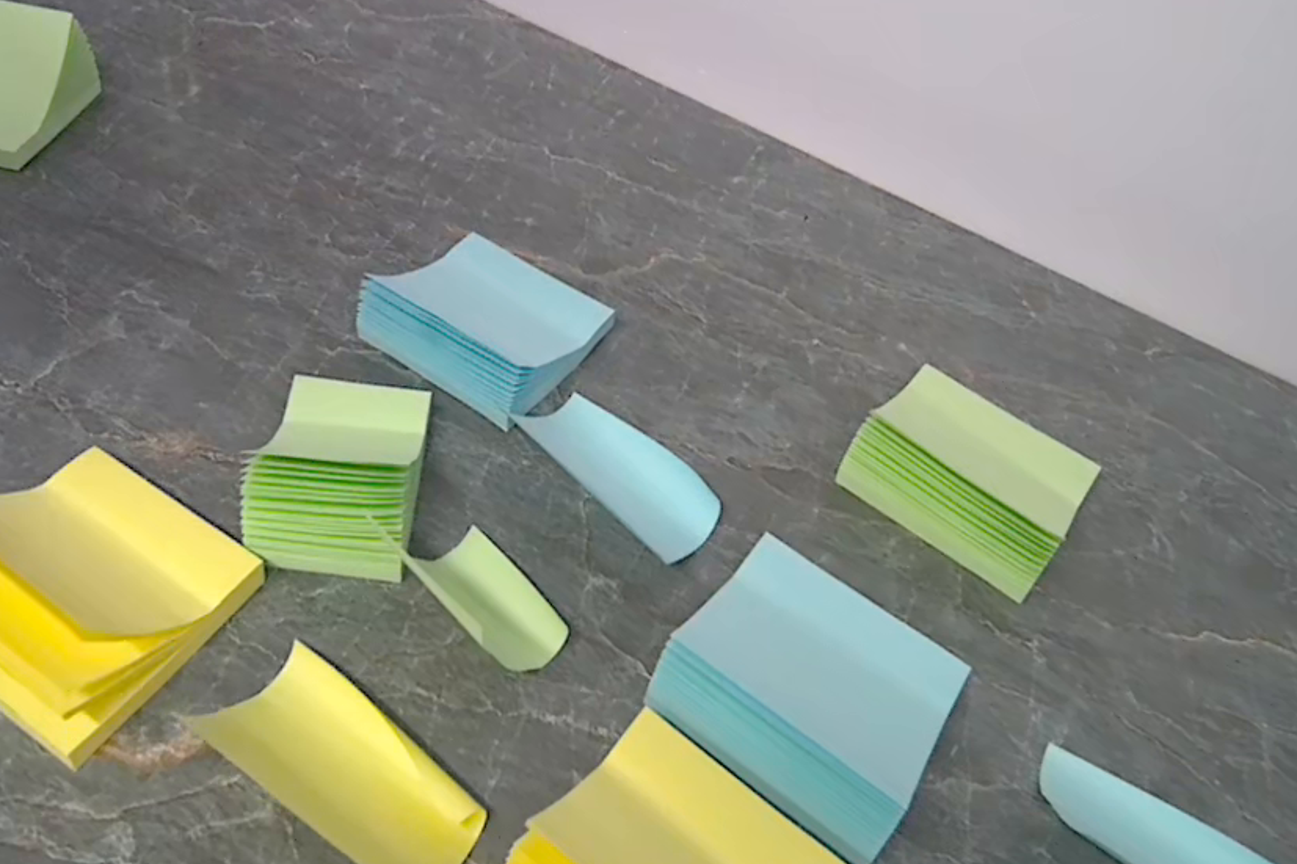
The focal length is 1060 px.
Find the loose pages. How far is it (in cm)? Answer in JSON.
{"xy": [341, 775], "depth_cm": 30.0}
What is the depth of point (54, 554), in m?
0.321
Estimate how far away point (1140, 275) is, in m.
0.517
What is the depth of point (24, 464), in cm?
36.6
